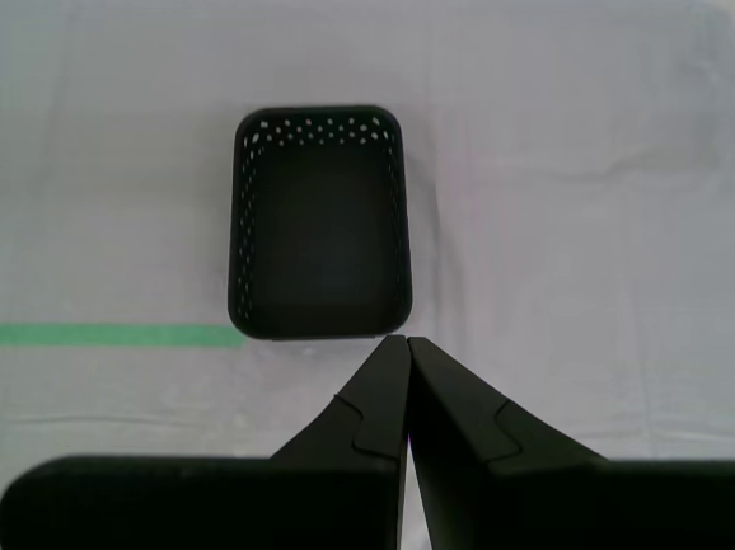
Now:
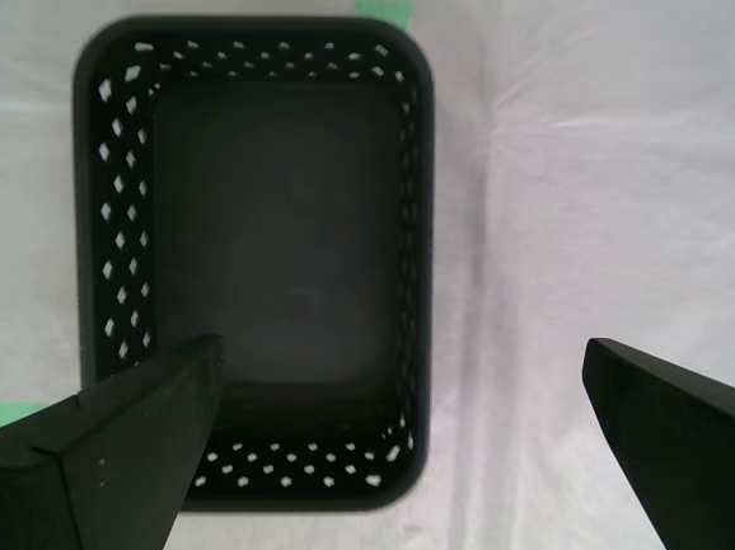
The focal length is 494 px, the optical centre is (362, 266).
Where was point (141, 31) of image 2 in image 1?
[266, 115]
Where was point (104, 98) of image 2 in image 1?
[245, 146]
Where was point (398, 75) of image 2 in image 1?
[385, 134]
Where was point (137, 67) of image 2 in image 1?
[258, 135]
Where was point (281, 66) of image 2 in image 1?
[326, 136]
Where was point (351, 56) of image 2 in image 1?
[361, 127]
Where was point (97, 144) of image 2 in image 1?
[241, 165]
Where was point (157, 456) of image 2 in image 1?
on the gripper
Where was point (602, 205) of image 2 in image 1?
[502, 200]
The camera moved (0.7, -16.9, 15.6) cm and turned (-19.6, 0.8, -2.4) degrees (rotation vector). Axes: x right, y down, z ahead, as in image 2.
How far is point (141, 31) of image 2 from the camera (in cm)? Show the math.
Match in image 1: (266, 115)
Lens distortion: small
Corrected for the turn = (266, 115) rotated by (19.6, -0.8, 2.4) degrees = (251, -107)
Parallax in y = -107 - 31 = -138 px
Pixels from centre = -107 - 266 = -373 px
Depth = (focal length * move down - pixels from centre * move ahead) / parallax = (494 * (-16.9) - (-373) * 15.6) / (-138) = (-8348.6 - (-5818.8)) / (-138) = -2529.8 / (-138) = 18.3 cm
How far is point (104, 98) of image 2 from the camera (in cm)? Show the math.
Match in image 1: (245, 146)
Lens distortion: small
Corrected for the turn = (245, 146) rotated by (19.6, -0.8, 2.4) degrees = (228, -65)
Parallax in y = -65 - 98 = -163 px
Pixels from centre = -65 - 266 = -331 px
Depth = (focal length * move down - pixels from centre * move ahead) / parallax = (494 * (-16.9) - (-331) * 15.6) / (-163) = (-8348.6 - (-5163.6)) / (-163) = -3185 / (-163) = 19.5 cm
